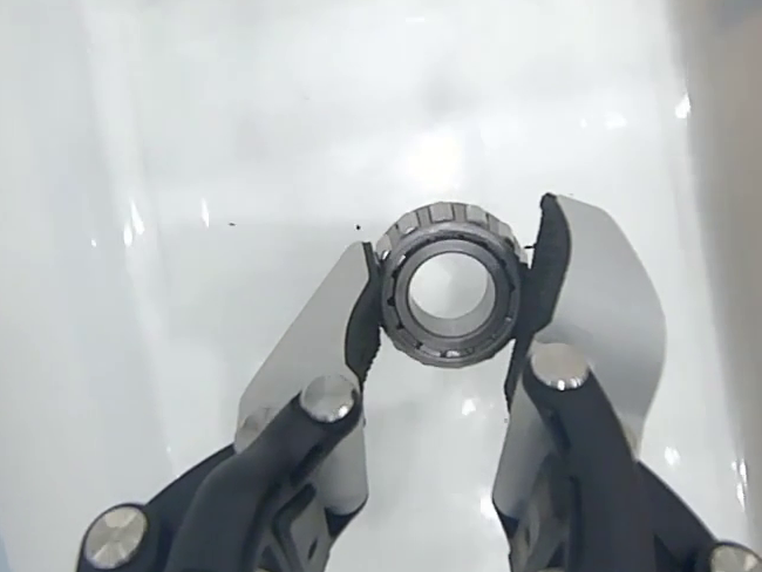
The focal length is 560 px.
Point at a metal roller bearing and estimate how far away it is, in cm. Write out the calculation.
Pixel: (429, 231)
Opposite edges: (448, 203), (448, 366)
Span in pixels = 366 − 203 = 163 px
Physical span ≈ 3.6 cm
Depth = focal length × physical span ÷ span in pixels = 560 × 3.6 ÷ 163 = 12.4 cm
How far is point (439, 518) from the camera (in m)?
0.167
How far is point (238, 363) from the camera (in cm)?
16.2
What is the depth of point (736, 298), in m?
0.162
